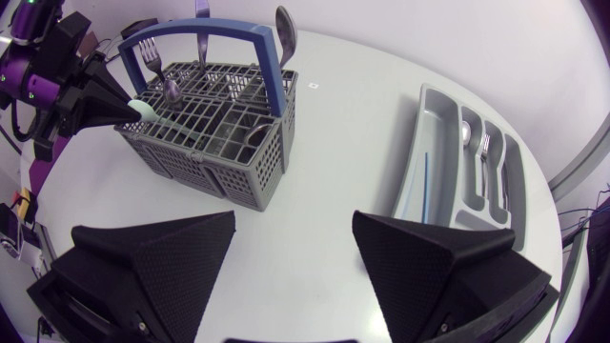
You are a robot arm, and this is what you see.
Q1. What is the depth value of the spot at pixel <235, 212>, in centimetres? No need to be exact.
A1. 28

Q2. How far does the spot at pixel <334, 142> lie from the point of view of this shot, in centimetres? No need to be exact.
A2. 34

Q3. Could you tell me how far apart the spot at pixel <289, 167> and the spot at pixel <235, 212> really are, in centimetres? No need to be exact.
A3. 10

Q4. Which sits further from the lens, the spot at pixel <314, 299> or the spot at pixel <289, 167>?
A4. spot at pixel <289, 167>

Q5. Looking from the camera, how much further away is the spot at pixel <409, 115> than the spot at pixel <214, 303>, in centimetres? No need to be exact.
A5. 17

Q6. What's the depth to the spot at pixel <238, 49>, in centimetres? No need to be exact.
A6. 52

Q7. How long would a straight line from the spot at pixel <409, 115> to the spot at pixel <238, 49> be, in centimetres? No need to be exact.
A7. 46

